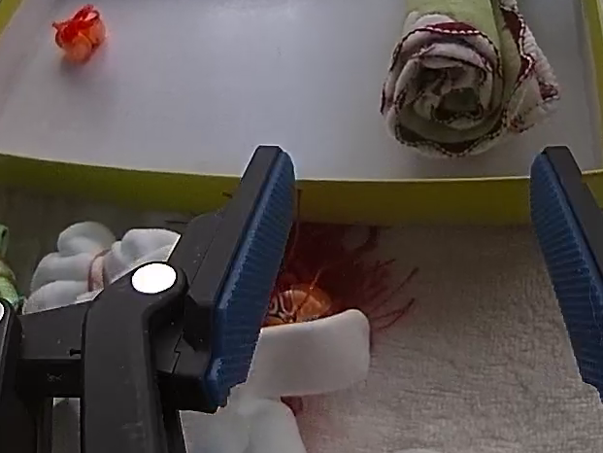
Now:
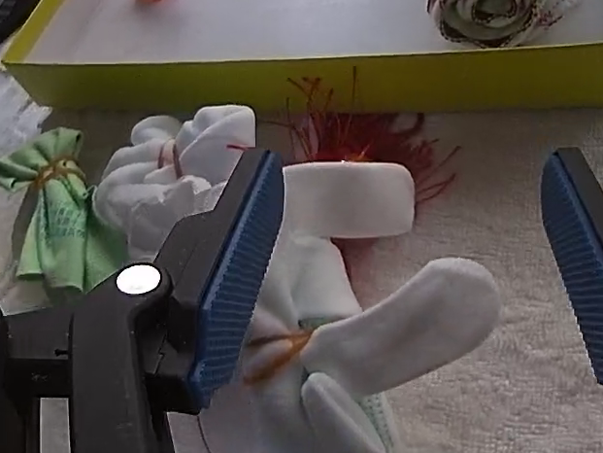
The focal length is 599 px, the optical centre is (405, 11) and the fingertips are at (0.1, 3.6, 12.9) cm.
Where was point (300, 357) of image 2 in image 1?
out of view
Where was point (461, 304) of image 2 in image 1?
out of view
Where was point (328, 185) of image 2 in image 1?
[279, 346]
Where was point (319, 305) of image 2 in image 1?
out of view
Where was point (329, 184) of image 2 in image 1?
[280, 345]
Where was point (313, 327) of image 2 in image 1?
out of view
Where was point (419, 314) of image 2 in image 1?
out of view
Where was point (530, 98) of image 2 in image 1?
[497, 218]
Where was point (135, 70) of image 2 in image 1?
[55, 167]
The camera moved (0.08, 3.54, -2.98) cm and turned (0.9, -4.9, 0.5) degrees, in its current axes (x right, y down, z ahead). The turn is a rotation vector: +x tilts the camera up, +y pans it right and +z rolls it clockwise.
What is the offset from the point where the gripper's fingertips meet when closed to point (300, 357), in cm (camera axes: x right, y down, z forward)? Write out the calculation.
Match in image 1: out of view, so can't triangulate
Estimated depth ≈ 12.3 cm
Right of the camera ≈ -2.5 cm
Down from the camera ≈ 8.2 cm
From the fingertips = (right, down, depth) − fingertips = (-2.5, 8.2, 12.3) − (0.1, 3.6, 12.9) = (-2.6, 4.6, -0.6) cm
If I closed now, would that point be between the fingertips? no
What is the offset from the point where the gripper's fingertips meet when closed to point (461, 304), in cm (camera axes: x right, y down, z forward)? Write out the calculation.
Match in image 1: out of view, so can't triangulate
Estimated depth ≈ 11.4 cm
Right of the camera ≈ 1.2 cm
Down from the camera ≈ 6.1 cm
From the fingertips = (right, down, depth) − fingertips = (1.2, 6.1, 11.4) − (0.1, 3.6, 12.9) = (1.1, 2.5, -1.5) cm
If I closed now, would that point be between the fingertips? no
